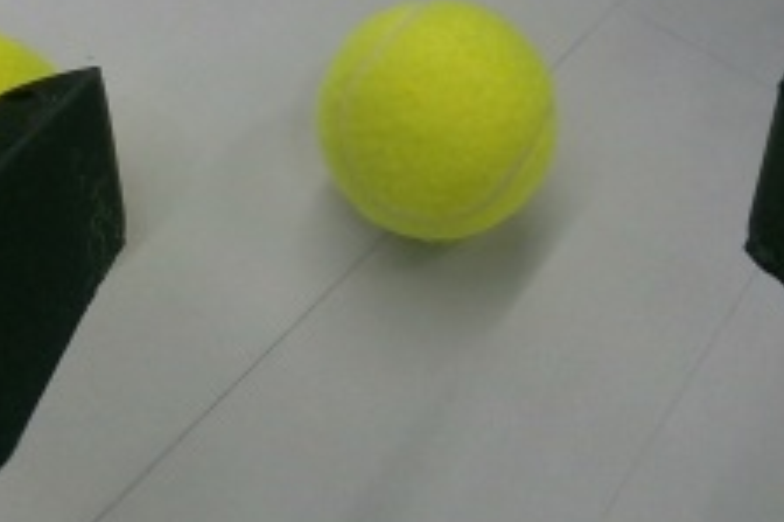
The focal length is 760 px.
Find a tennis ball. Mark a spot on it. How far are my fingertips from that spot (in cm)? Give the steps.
Where the fingertips would meet: pixel (421, 142), depth ≈ 10.8 cm
Tennis ball: pixel (435, 127), depth ≈ 18.5 cm
Ahead = object depth - fingertip depth = 18.5 - 10.8 = 7.7 cm
Right of the fingertips ≈ 0.7 cm
Down from the fingertips ≈ -0.7 cm
Total distance = sqrt(ahead^2 + right^2 + down^2) = sqrt(7.7^2 + 0.7^2 + (-0.7)^2) = 7.8 cm
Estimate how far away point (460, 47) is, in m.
0.189
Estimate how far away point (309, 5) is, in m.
0.289
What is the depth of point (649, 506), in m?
0.188
